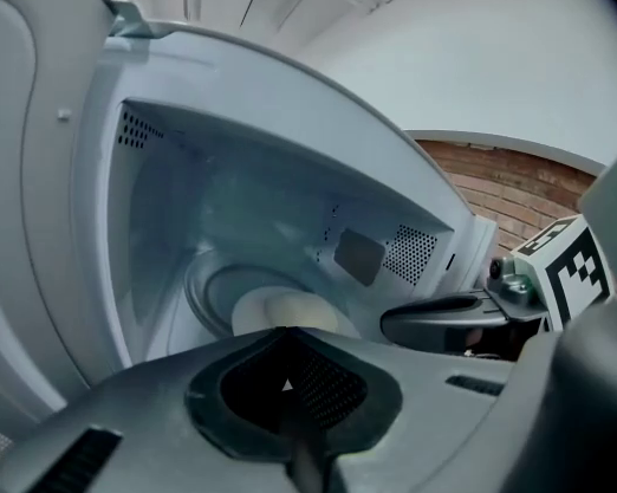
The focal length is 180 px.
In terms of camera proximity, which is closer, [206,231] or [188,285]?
[188,285]

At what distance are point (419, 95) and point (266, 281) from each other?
1.09 metres

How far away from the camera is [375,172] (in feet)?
0.31

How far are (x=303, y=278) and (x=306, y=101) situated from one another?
0.988 feet

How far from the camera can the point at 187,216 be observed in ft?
0.86

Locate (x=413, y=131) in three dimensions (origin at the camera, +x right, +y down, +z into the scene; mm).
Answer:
(527, -548, 734)

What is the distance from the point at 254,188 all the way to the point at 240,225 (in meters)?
0.08

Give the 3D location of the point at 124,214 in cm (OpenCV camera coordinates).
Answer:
(-8.9, -1.5, 6.0)

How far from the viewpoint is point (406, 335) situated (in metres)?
0.14

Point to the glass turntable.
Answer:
(209, 291)

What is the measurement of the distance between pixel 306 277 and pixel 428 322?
0.24 m

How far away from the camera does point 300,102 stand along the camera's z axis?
62 mm

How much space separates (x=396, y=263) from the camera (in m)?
0.24

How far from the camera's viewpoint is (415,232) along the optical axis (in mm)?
223

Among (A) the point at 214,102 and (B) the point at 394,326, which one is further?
(B) the point at 394,326

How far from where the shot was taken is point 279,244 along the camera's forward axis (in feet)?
1.27

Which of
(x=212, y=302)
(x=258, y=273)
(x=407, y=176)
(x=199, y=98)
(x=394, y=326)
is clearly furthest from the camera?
(x=258, y=273)

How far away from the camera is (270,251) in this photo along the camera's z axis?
375 mm
